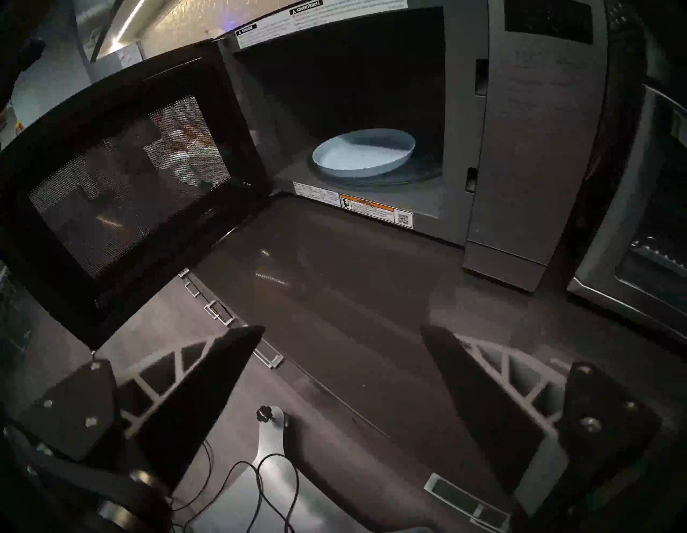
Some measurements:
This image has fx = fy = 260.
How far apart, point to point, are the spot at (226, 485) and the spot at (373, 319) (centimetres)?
About 108.2 cm
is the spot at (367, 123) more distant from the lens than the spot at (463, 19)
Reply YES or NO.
YES
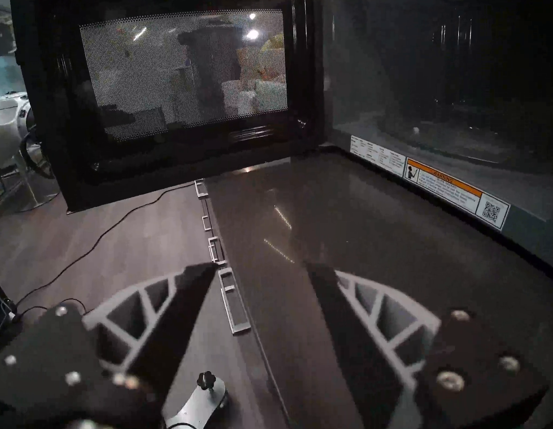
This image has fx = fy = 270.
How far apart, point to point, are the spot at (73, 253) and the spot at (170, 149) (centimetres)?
About 180.3 cm
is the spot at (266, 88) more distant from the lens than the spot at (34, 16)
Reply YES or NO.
YES
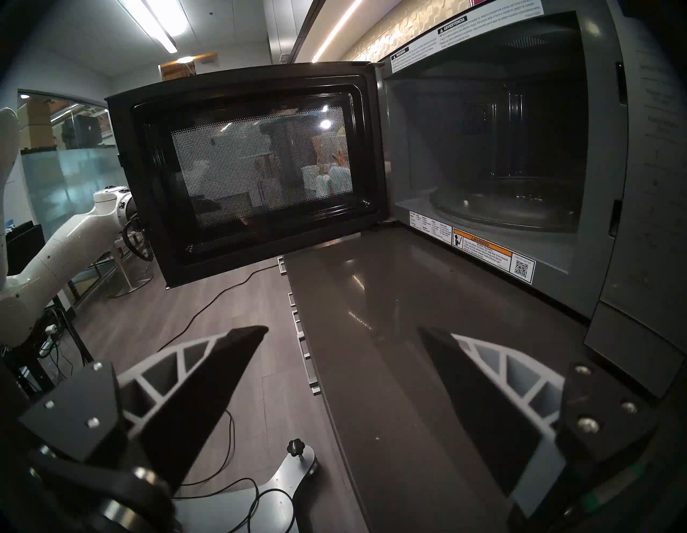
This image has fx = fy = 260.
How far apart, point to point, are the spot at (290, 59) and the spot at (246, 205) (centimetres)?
About 117.9 cm
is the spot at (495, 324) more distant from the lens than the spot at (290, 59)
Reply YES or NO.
NO
